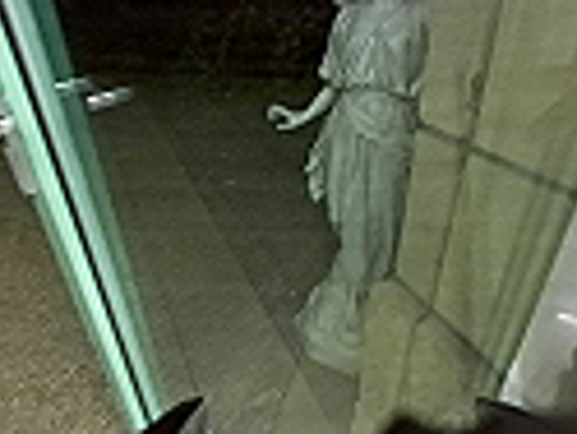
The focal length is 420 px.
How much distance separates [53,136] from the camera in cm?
63.1

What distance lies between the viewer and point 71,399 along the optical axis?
57.70 inches

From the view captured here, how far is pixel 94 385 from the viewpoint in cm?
150.6

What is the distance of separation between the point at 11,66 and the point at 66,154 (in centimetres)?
14.9

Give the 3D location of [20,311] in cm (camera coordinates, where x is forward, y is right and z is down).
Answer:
(143.8, -92.7, 32.9)

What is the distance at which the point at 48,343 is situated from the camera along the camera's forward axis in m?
1.381

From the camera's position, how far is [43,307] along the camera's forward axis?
1.461 meters

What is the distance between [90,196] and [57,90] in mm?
189

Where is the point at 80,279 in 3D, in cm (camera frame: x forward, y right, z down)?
(79.6, -39.7, 12.0)

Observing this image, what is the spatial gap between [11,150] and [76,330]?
3.994 feet

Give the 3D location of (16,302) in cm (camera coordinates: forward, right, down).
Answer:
(145.2, -95.3, 30.0)

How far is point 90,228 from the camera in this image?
29.61 inches

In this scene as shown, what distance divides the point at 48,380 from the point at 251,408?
2.619ft

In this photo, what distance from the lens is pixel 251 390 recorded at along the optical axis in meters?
1.083

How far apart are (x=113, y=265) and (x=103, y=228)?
0.098 m

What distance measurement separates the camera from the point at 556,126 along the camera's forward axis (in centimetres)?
31.8

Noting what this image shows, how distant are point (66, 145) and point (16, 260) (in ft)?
4.060

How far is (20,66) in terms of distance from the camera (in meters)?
0.558
